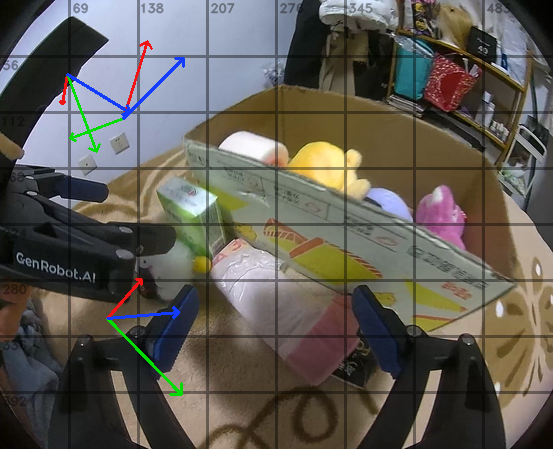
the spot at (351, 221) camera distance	0.101 m
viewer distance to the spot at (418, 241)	0.082 m
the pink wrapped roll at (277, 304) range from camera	0.141 m
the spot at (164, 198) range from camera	0.153 m
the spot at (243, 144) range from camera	0.165 m
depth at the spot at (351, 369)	0.116 m
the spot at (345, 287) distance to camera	0.156 m
